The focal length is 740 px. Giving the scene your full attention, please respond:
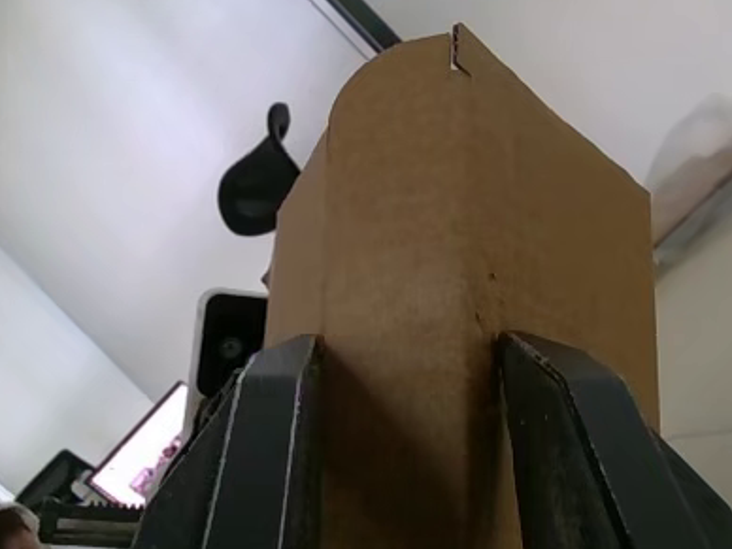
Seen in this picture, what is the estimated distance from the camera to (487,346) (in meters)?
0.096

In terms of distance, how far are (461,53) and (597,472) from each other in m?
0.065

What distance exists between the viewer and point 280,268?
0.139 metres

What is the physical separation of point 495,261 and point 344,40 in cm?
112.8

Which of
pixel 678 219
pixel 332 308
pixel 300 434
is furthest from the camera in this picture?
pixel 678 219

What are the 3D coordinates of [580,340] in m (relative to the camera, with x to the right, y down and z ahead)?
(0.035, 0.011, 0.121)

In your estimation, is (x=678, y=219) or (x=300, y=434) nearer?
(x=300, y=434)

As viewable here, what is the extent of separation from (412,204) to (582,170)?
45 millimetres

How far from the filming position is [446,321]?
0.313ft

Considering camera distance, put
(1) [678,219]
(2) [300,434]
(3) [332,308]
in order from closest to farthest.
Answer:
(2) [300,434], (3) [332,308], (1) [678,219]

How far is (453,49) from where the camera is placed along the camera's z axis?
0.107 metres

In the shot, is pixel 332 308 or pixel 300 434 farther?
pixel 332 308

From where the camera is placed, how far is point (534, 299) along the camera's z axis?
0.364 ft

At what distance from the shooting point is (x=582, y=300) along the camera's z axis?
125mm

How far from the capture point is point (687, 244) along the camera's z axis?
616mm

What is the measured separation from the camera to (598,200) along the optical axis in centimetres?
13.7

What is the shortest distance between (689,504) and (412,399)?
0.126 feet

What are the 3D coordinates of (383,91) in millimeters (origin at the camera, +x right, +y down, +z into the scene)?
(3, -27, 111)

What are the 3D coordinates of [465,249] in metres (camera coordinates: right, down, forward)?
(0.013, -0.003, 0.098)

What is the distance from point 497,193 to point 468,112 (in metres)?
0.012

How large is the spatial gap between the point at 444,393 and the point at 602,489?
31 mm

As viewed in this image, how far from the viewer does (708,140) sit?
2.230ft
